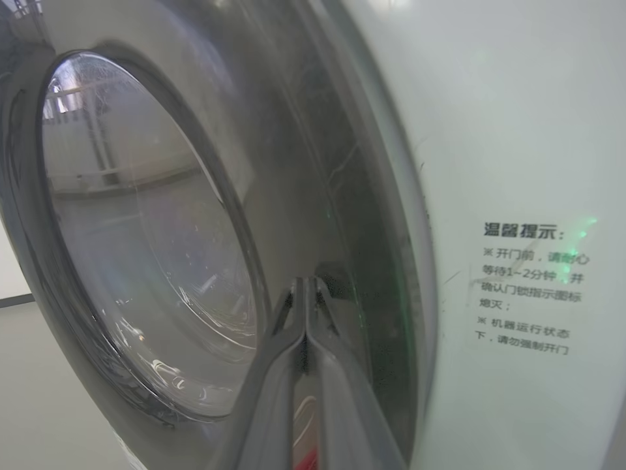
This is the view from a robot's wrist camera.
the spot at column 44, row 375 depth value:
78.8 centimetres.
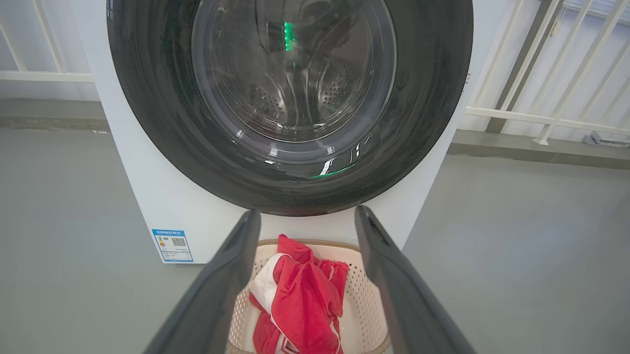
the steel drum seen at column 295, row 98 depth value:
38.6 centimetres.
